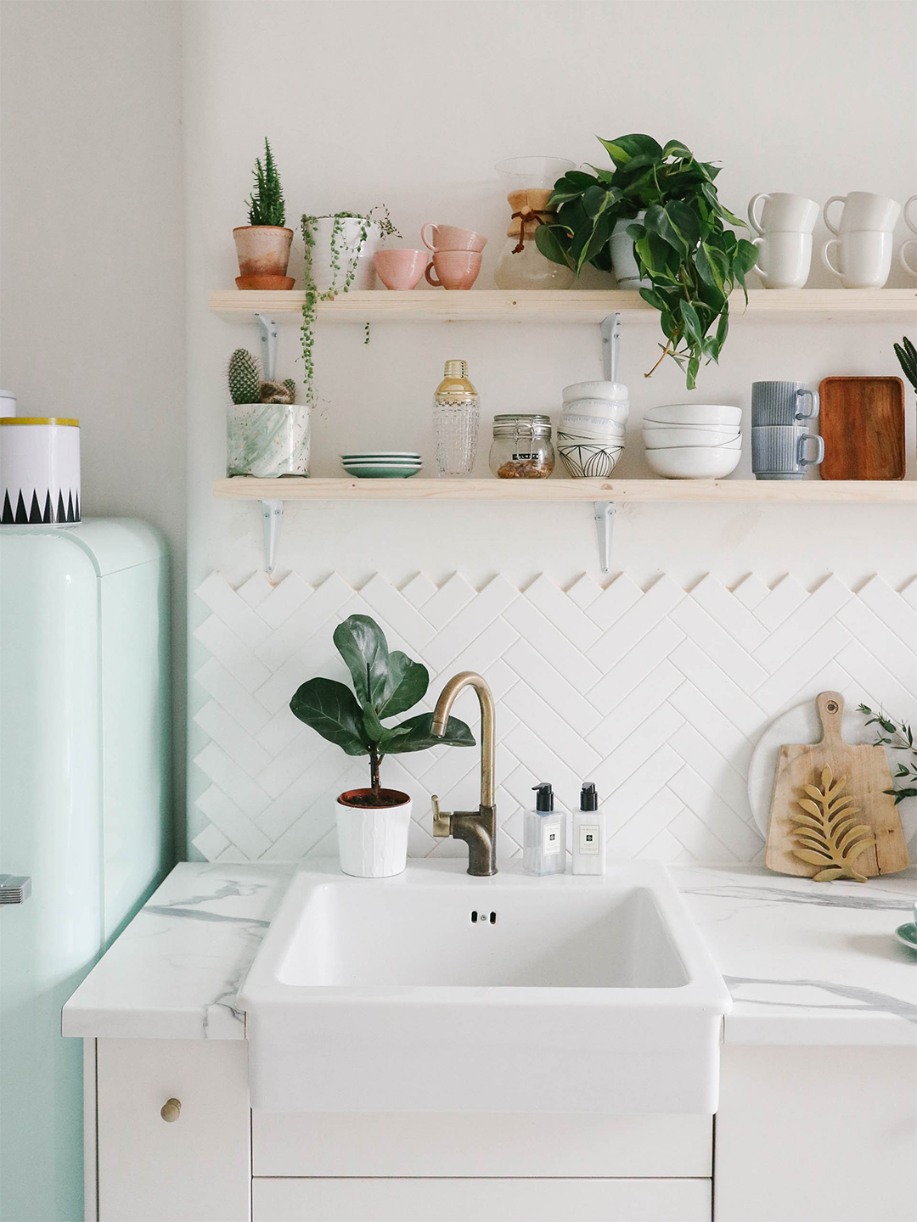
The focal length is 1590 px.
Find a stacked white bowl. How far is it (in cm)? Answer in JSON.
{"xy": [694, 440], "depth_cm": 264.2}
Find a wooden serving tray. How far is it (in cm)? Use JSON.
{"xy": [862, 428], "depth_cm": 278.4}
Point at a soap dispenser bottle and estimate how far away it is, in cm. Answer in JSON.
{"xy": [588, 833], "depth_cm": 270.2}
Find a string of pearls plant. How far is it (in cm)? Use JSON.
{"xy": [338, 270], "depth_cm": 264.9}
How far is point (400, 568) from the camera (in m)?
2.836
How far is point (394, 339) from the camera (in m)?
2.815
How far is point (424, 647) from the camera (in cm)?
282.9
